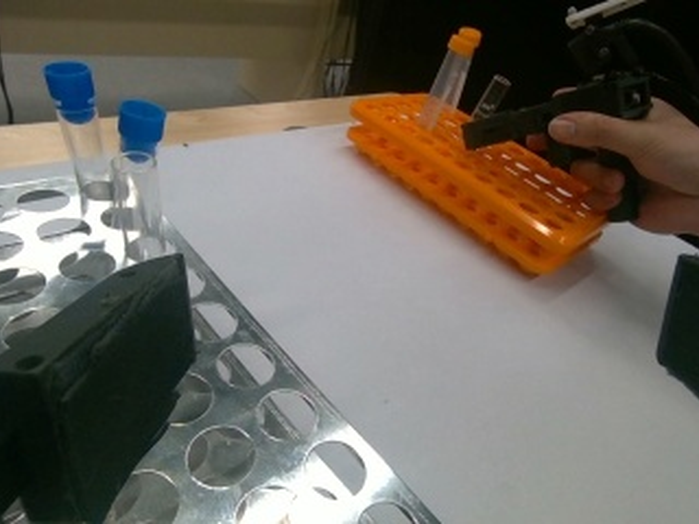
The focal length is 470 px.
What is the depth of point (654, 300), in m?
0.407
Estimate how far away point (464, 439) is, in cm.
24.7
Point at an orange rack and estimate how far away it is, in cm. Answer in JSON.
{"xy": [492, 186], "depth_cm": 38.5}
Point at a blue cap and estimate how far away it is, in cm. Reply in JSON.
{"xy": [143, 114], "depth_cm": 17.6}
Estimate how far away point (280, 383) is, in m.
0.159
